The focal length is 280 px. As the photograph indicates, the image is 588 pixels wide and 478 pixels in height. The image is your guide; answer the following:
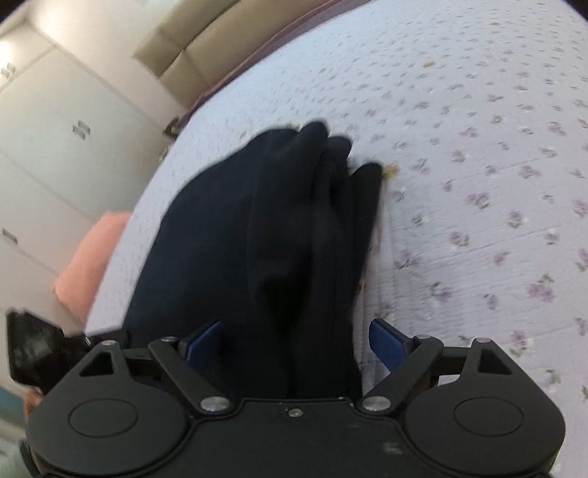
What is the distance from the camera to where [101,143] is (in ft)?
4.773

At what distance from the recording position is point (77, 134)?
1.302 m

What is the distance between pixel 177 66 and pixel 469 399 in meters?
1.776

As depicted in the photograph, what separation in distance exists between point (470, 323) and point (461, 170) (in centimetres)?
15.5

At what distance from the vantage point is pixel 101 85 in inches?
56.68

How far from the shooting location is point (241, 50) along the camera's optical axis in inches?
46.92

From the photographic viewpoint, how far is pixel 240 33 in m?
1.118

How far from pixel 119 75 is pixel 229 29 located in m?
1.006

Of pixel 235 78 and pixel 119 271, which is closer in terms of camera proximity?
pixel 119 271

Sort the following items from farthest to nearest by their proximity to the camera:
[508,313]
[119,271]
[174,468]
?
[119,271], [508,313], [174,468]

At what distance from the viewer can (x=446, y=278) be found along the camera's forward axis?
190 millimetres

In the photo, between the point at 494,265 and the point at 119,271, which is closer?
the point at 494,265

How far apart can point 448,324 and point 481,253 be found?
0.207 ft

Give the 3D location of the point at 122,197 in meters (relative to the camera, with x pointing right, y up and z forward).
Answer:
(-1.122, 0.288, 1.554)

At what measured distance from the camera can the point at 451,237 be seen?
0.206 metres

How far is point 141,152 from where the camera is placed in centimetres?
169.7

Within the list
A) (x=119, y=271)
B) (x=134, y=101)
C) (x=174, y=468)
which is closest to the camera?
(x=174, y=468)

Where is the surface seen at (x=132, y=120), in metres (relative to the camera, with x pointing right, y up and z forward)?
(-1.186, 0.892, 1.657)

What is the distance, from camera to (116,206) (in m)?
1.509

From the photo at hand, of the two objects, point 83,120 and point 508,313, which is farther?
point 83,120

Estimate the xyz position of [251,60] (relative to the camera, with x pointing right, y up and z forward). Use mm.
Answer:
(-226, 942, 1222)

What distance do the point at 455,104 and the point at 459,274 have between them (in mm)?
245

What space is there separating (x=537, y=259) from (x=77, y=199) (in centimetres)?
189.6
